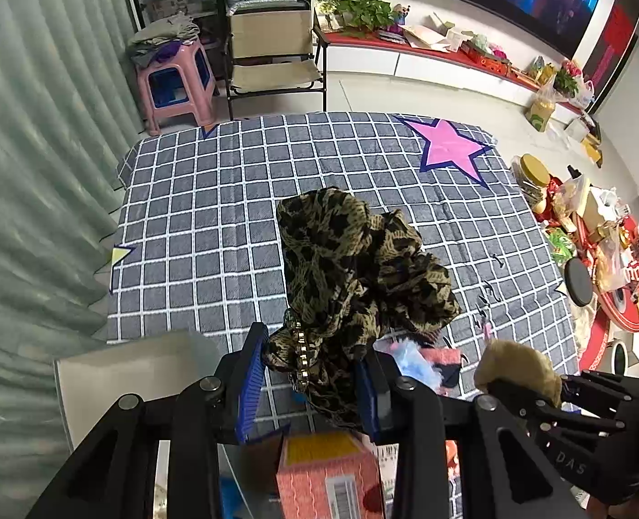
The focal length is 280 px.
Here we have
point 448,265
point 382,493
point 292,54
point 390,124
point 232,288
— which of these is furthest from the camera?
point 292,54

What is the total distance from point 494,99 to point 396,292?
251.4cm

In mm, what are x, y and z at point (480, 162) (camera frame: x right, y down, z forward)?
(358, -214, 516)

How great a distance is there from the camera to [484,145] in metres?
0.54

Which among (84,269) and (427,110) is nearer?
(84,269)

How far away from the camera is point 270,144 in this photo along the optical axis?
466 mm

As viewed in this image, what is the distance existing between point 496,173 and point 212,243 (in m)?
0.58

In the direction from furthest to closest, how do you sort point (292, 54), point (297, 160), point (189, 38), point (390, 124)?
point (292, 54) > point (189, 38) > point (390, 124) > point (297, 160)

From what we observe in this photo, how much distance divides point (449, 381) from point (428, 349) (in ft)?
0.17

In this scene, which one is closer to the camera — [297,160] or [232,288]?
[232,288]

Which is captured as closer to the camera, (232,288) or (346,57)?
(232,288)

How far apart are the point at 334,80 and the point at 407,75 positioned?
0.50 metres

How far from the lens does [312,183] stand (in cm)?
44.6

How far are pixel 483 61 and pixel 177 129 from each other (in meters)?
2.02

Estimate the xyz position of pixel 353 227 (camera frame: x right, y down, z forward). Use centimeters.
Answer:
(1.2, -1.1, 9.4)

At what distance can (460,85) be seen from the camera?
1539mm

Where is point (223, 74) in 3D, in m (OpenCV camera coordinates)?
(-0.563, -1.111, 1.331)

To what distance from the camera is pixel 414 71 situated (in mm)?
1458

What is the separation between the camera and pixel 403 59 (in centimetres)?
136.1

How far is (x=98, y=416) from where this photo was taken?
0.24 meters

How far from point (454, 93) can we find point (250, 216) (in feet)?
6.53

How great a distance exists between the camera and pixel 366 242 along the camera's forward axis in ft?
0.32

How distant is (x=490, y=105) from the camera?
5.354 ft
